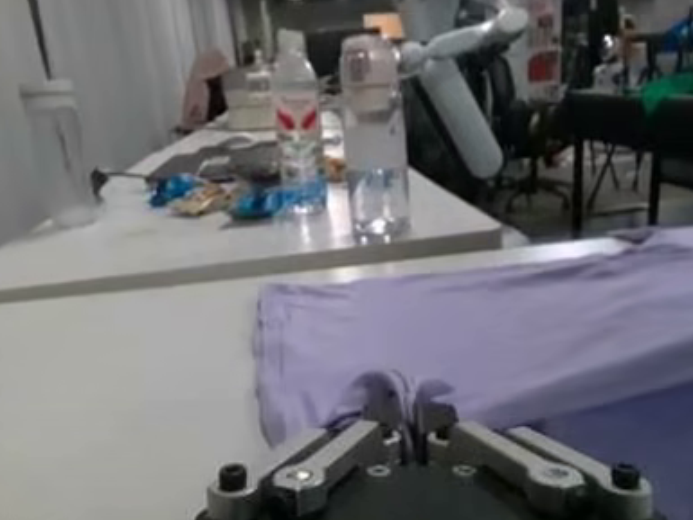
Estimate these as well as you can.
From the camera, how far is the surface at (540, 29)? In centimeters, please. 491.8
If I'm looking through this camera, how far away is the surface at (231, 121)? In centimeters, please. 217.6
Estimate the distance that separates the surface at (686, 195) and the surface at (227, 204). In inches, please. 143.1
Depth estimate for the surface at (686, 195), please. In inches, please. 143.3
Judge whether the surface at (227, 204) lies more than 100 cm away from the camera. No.
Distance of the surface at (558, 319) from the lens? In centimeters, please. 39.2
